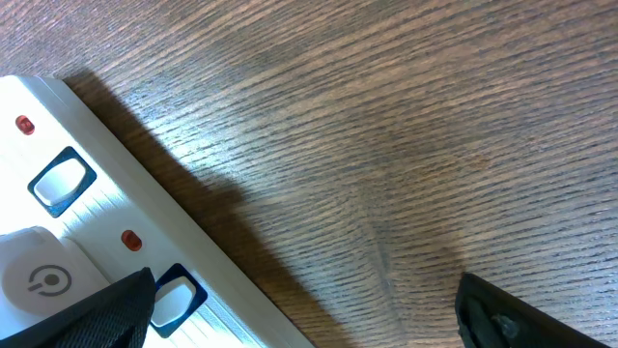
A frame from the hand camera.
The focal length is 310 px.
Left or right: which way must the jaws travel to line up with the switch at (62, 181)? Left.
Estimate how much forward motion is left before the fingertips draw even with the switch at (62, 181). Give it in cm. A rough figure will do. Around 2 cm.
